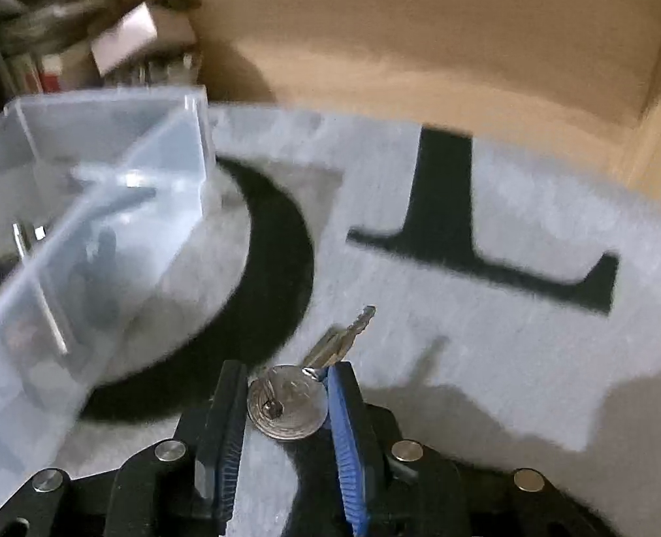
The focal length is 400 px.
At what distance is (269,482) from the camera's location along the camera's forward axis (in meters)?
0.135

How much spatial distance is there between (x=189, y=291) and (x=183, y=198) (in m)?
0.053

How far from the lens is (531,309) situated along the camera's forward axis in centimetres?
19.6

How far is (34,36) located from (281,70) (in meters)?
0.236

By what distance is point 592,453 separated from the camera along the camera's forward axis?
5.54 inches

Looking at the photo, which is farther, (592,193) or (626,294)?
(592,193)

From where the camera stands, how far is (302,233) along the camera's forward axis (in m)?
0.228

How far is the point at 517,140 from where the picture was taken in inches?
13.59

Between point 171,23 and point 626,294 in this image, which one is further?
point 171,23

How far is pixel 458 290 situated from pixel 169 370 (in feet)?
0.483

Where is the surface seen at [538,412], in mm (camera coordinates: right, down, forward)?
(95, 63, 156)

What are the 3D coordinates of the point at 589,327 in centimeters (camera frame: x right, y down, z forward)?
(14.5, 3.1, 18.9)

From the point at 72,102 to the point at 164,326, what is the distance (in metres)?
0.157

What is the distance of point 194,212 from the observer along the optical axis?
22.7 cm

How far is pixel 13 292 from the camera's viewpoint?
99 millimetres

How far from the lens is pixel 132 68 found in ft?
0.963

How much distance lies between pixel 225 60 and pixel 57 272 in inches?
12.38

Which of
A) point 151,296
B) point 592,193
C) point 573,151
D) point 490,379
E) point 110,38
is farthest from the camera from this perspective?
point 573,151

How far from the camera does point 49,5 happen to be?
0.256m

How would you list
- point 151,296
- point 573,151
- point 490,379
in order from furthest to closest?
point 573,151, point 151,296, point 490,379

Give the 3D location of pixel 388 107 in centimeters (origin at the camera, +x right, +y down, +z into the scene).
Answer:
(5.7, -15.2, 35.9)

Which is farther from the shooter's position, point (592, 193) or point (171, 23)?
point (171, 23)

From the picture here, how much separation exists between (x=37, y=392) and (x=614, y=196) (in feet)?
1.177
